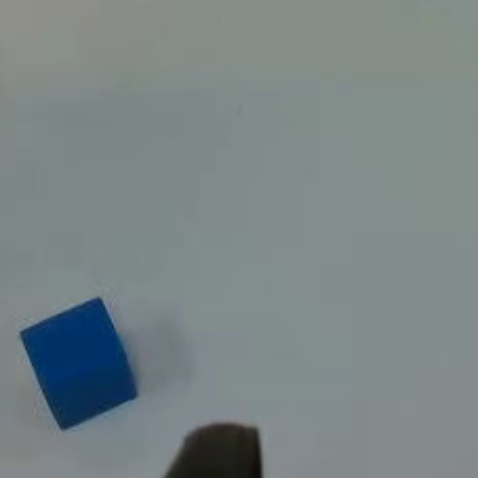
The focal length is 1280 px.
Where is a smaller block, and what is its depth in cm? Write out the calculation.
Position in the image: (81, 363)
Endpoints: (59, 314), (102, 413)
Size in the image = sqrt((102 - 59)^2 + (413 - 314)^2) = 108 px
Real size: about 3.7 cm
Distance = focal length * real size / size in the image = 1280 * 3.7 / 108 = 43.9 cm
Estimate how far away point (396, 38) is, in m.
0.553
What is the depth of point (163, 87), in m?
0.544
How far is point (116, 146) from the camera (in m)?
0.524
